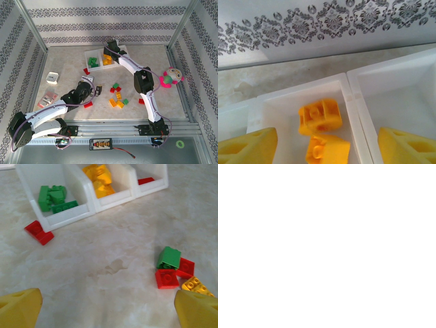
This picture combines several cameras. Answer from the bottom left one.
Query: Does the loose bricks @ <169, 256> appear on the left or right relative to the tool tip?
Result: right
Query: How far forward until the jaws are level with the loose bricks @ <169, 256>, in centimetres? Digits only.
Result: 15.3
